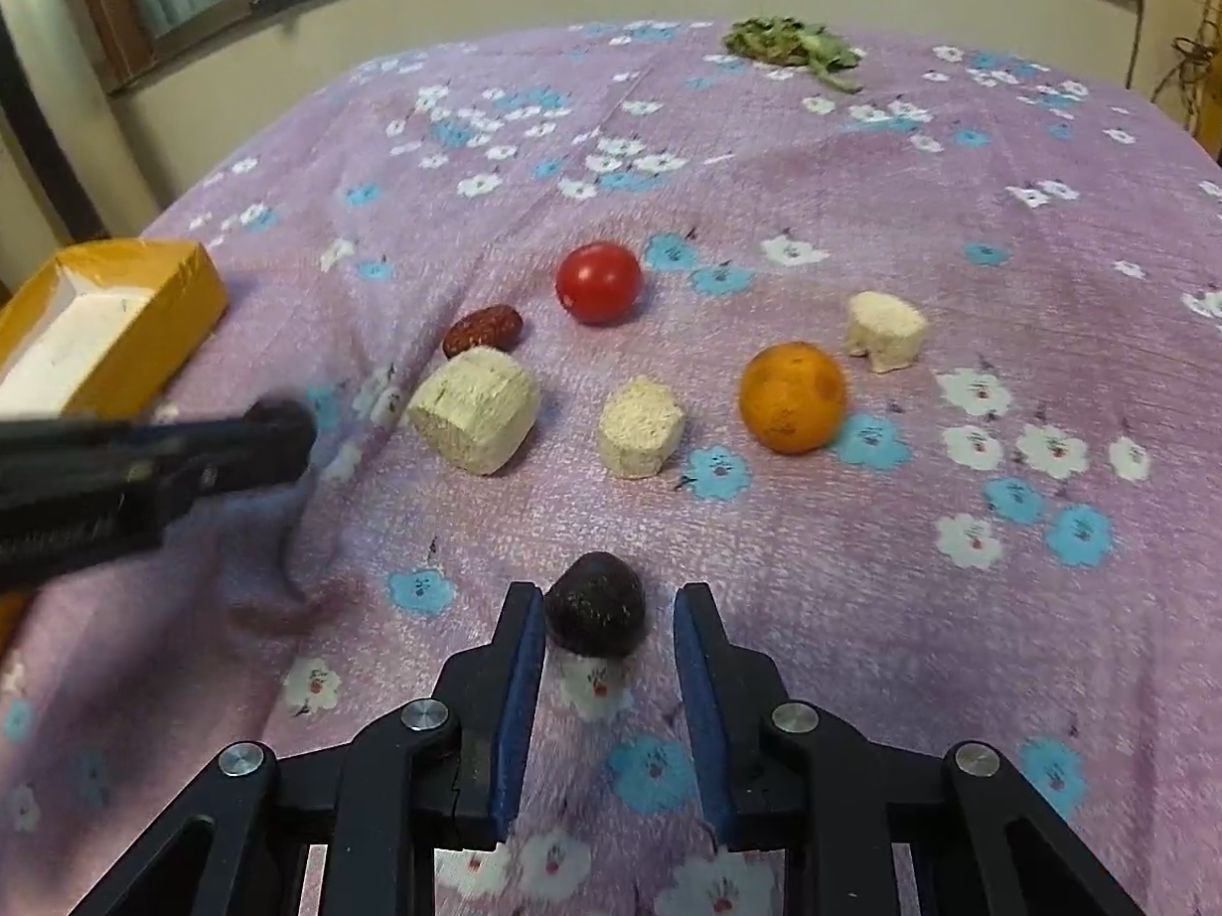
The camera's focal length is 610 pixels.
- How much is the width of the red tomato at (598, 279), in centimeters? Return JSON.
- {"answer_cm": 3.0}
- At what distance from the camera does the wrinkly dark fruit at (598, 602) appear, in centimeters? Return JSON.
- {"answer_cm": 13.9}
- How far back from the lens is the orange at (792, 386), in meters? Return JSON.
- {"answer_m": 0.160}
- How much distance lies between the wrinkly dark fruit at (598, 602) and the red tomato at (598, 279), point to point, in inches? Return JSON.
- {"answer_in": 4.5}
